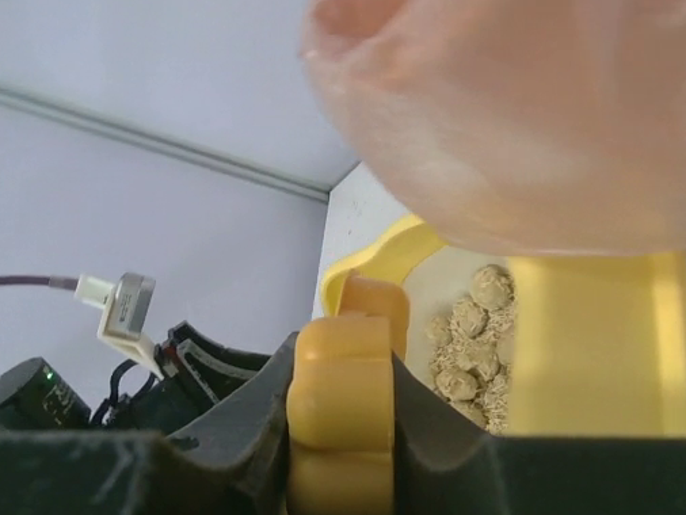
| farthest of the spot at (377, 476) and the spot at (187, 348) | the spot at (187, 348) |
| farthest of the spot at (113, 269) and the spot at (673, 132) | the spot at (113, 269) |
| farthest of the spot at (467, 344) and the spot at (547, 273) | the spot at (467, 344) |
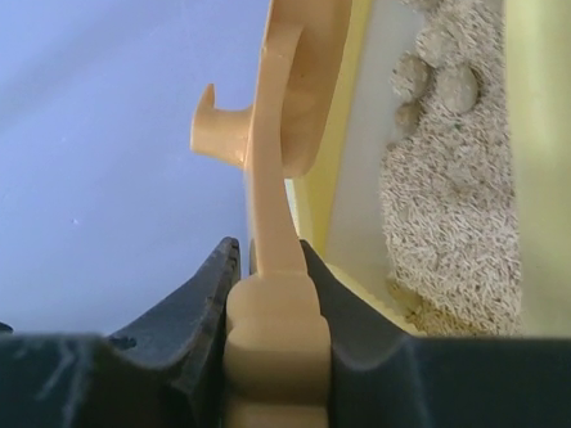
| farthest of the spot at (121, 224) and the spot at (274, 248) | the spot at (121, 224) |
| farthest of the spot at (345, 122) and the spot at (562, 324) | the spot at (345, 122) |
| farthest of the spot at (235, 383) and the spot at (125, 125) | the spot at (125, 125) |
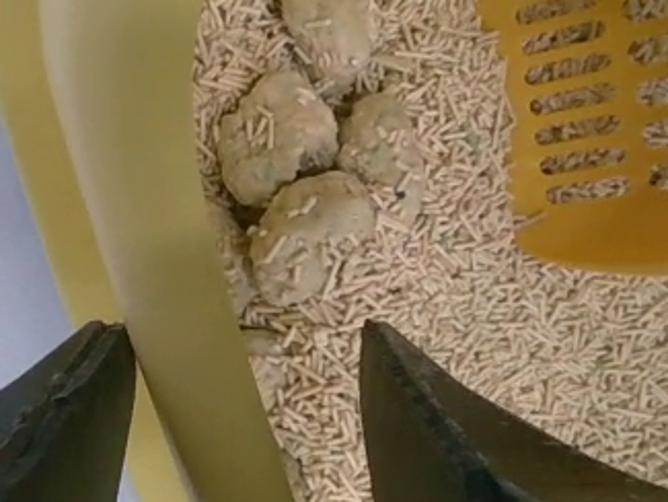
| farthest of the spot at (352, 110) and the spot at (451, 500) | the spot at (352, 110) |
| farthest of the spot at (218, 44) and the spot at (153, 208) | the spot at (218, 44) |
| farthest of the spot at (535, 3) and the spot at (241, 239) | the spot at (535, 3) |
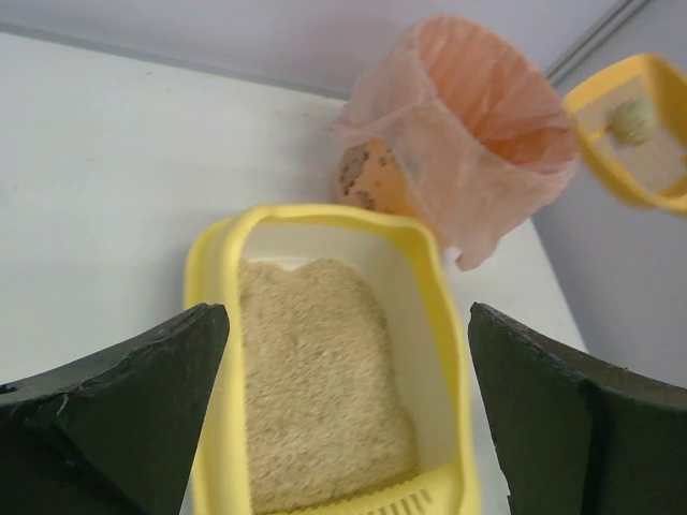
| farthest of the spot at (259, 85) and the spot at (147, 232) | the spot at (259, 85) |
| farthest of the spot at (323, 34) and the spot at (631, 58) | the spot at (323, 34) |
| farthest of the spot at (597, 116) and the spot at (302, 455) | the spot at (302, 455) |
